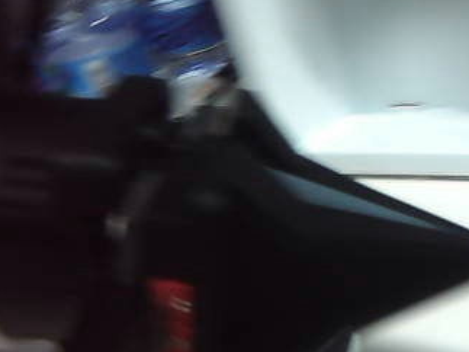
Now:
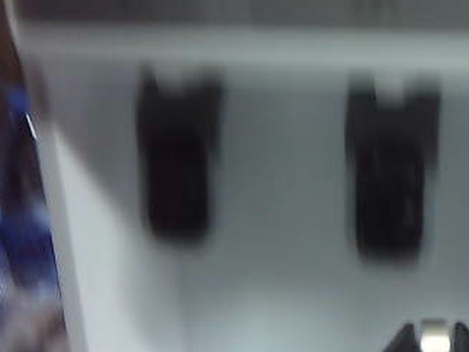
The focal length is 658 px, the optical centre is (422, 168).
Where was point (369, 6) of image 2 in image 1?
out of view
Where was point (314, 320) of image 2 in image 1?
out of view
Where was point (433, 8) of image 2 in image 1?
out of view
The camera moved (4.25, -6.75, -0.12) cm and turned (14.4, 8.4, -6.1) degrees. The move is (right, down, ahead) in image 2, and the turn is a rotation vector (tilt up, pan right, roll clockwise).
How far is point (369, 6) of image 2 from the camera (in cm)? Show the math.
Match in image 1: out of view, so can't triangulate
Estimated depth ≈ 23.8 cm
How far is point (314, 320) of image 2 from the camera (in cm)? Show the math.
Match in image 1: out of view, so can't triangulate
Estimated depth ≈ 35.5 cm
